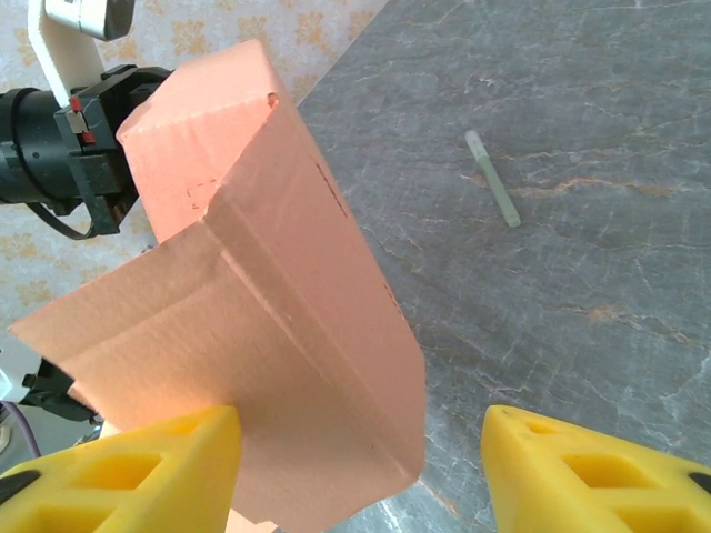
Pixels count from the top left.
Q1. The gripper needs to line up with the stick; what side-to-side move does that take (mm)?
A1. right 117 millimetres

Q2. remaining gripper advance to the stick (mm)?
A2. 311 millimetres

